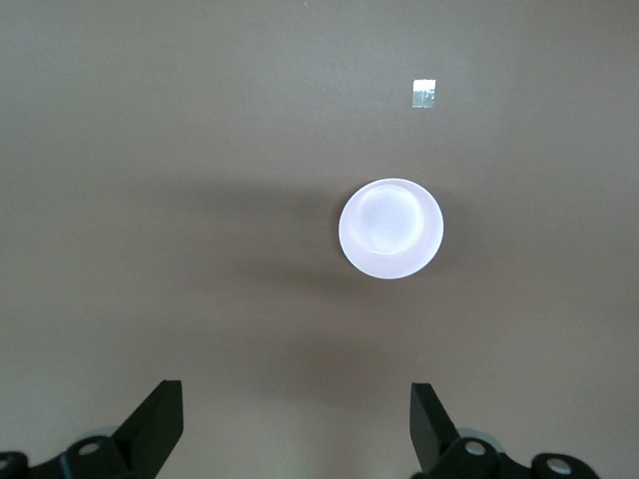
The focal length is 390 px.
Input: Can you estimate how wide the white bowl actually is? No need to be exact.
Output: Approximately 124 millimeters.
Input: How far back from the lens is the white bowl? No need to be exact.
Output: Approximately 483 millimeters.
